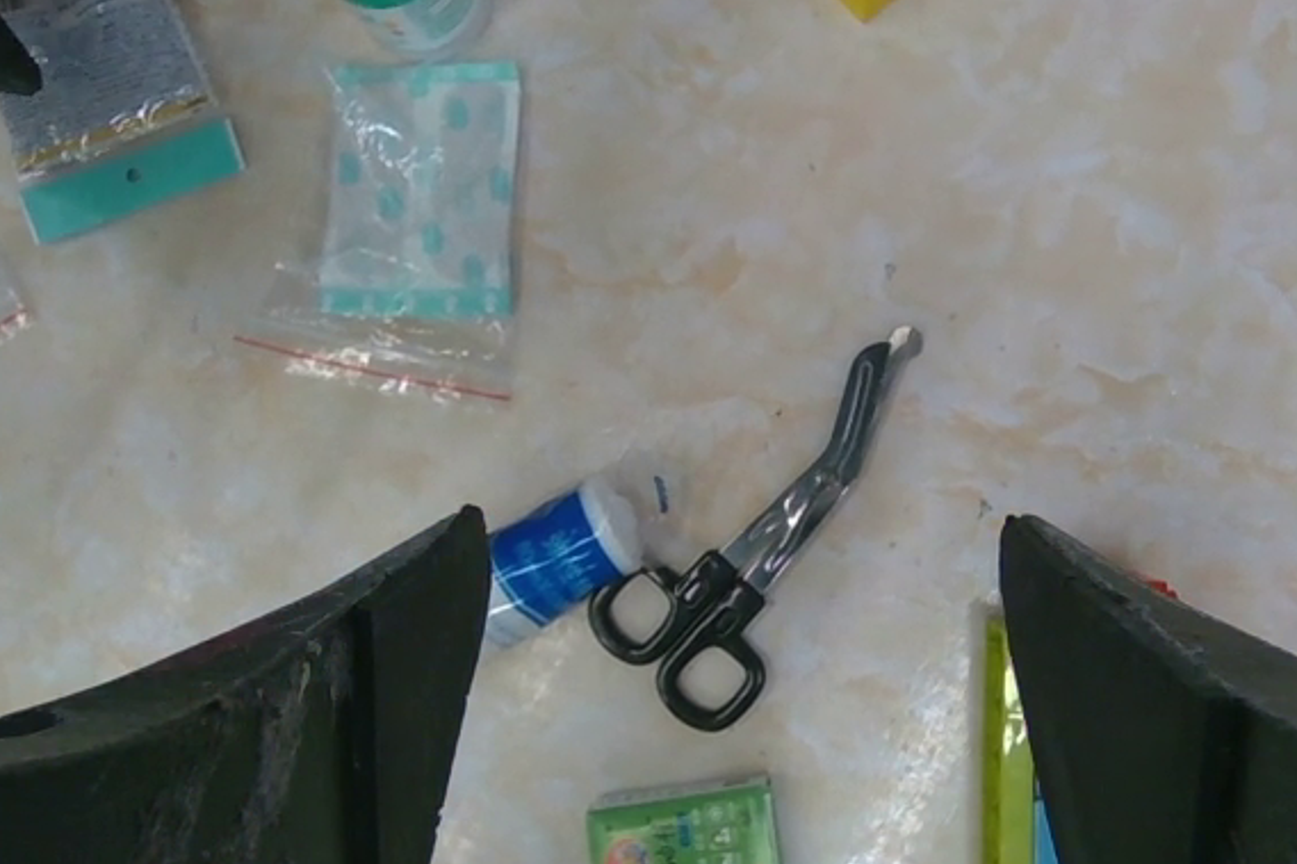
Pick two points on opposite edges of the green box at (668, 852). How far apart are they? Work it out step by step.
Actual size ≈ 5.9 cm
Edge pixels: (591, 862), (779, 839)
Size in the image = √((779 − 591)² + (862 − 839)²) = 189 px
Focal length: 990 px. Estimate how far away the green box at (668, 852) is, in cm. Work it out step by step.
Depth = focal length × actual size / size in the image = 990 × 5.9 / 189 = 30.9 cm
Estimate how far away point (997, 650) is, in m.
0.31
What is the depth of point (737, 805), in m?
0.31
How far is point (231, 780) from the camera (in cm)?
7.5
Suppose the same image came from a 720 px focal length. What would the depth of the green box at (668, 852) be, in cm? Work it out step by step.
Depth = focal length × actual size / size in the image = 720 × 5.9 / 189 = 22.5 cm
